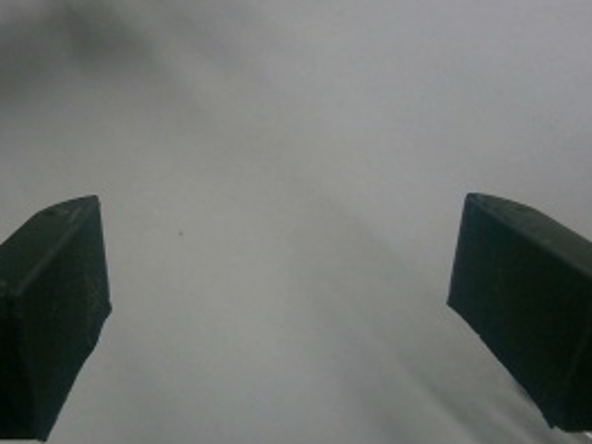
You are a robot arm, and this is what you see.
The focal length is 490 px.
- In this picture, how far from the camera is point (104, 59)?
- About 27 centimeters.
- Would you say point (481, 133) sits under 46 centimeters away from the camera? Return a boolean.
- True
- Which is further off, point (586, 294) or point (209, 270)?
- Point (209, 270).
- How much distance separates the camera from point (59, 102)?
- About 26 centimeters.
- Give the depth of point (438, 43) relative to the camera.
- About 23 centimeters.
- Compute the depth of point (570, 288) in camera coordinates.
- About 8 centimeters.
